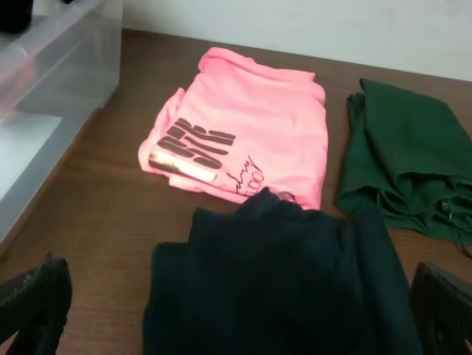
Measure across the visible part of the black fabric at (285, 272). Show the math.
Real span ≈ 17.6 cm
Edges: (153, 272), (403, 272)
Span in the image = 403 − 153 = 250 px
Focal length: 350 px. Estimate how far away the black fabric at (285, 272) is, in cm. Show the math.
Distance from the camera = focal length × real span ÷ span in the image = 350 × 17.6 ÷ 250 = 24.6 cm
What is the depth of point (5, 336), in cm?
7.0
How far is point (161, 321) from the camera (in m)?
0.218
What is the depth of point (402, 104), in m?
0.445
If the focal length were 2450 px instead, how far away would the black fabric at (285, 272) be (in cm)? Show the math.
Distance from the camera = focal length × real span ÷ span in the image = 2450 × 17.6 ÷ 250 = 172.5 cm
